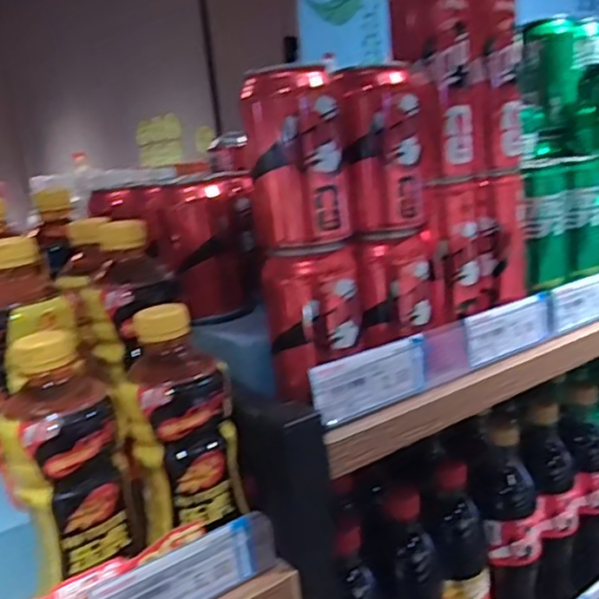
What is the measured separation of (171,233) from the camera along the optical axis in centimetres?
52.8

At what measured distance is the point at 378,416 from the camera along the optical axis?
44.4 cm

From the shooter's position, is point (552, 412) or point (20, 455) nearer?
point (20, 455)

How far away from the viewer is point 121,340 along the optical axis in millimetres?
424

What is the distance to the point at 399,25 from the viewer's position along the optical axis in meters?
0.478

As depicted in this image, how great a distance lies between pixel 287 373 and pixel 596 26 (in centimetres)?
55.3

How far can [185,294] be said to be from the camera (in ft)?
1.781

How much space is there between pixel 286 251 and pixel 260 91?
3.96 inches

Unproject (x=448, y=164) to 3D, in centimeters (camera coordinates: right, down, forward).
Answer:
(11.1, -10.0, 49.2)

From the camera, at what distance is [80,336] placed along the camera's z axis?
17.14 inches

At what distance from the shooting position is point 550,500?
63.3 centimetres

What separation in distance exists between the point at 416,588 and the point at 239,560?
208 mm

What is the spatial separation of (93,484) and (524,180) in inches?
15.98

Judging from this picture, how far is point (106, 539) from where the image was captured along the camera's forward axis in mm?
380

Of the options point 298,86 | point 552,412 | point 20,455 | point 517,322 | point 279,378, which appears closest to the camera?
point 20,455

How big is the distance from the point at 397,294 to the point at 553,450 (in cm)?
29.5

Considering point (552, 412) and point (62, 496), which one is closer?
point (62, 496)

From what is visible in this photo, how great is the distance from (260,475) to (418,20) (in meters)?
0.333

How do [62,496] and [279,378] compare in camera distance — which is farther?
[279,378]

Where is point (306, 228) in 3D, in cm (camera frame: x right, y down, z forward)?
(0.4, -4.5, 42.2)

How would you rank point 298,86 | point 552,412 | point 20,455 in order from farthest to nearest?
point 552,412 > point 298,86 > point 20,455

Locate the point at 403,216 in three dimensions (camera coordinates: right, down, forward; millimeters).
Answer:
(71, -57, 456)

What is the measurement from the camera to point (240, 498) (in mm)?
421
